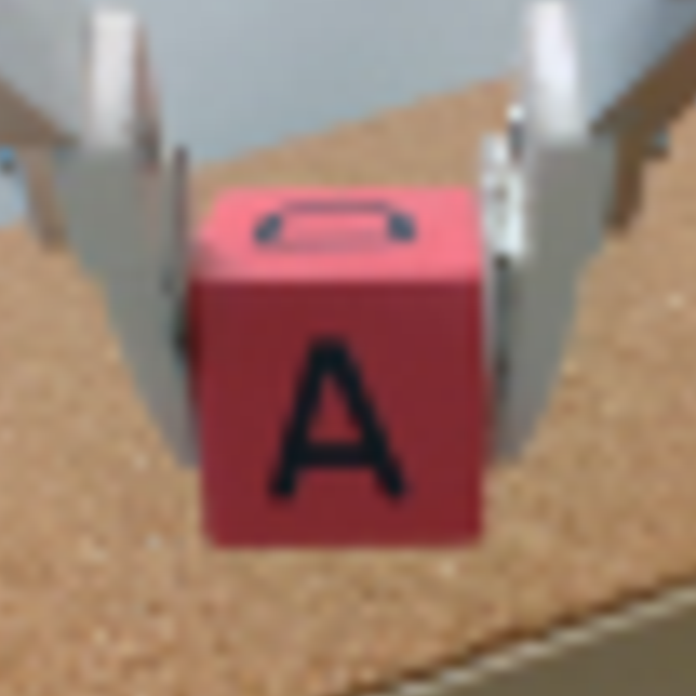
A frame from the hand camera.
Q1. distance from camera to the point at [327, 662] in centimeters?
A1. That's 27.5cm.

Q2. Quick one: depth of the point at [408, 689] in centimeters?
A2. I'd say 27.2cm.

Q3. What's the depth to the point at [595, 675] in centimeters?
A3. 28.0cm or so.

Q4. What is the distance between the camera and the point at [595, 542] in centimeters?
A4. The depth is 29.5cm.

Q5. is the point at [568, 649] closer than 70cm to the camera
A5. yes

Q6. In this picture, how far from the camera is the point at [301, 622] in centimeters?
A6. About 28.7cm.

